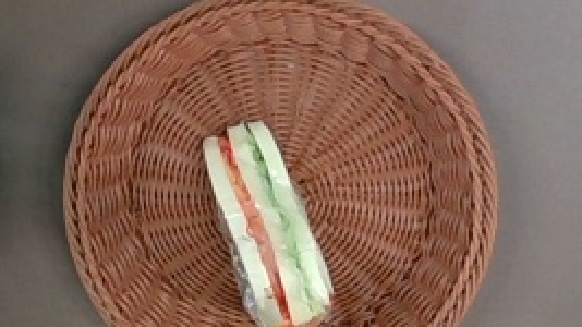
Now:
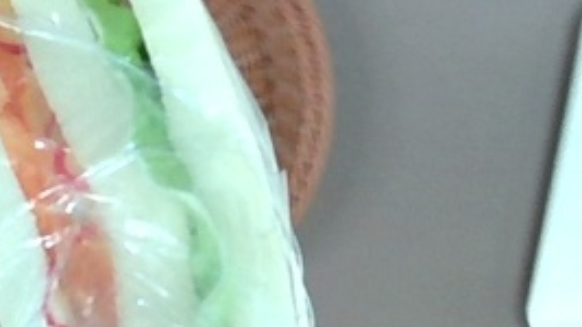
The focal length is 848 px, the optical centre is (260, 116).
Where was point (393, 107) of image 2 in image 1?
[537, 247]
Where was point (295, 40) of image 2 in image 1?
[470, 178]
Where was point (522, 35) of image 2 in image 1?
out of view
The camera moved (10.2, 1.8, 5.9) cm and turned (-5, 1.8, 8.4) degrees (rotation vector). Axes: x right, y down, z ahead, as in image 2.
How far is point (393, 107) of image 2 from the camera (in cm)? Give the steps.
In image 1: (537, 247)
Lens distortion: small
With the camera's turn undone = (537, 247) rotated by (5, -1.8, -8.4) degrees = (516, 132)
Disparity in x = 516 − 393 = 123 px
Pixels from centre = 516 − 260 = 256 px
Depth = (focal length × move right − pixels from centre × move ahead) / disparity = (848 × 10.2 − 256 × 5.9) / 123 = (8649.6 − 1510.4) / 123 = 7139.2 / 123 = 58.0 cm
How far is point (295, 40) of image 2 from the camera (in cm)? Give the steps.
In image 1: (470, 178)
Lens distortion: small
With the camera's turn undone = (470, 178) rotated by (5, -1.8, -8.4) degrees = (443, 75)
Disparity in x = 443 − 295 = 148 px
Pixels from centre = 443 − 260 = 183 px
Depth = (focal length × move right − pixels from centre × move ahead) / disparity = (848 × 10.2 − 183 × 5.9) / 148 = (8649.6 − 1079.7) / 148 = 7569.9 / 148 = 51.1 cm
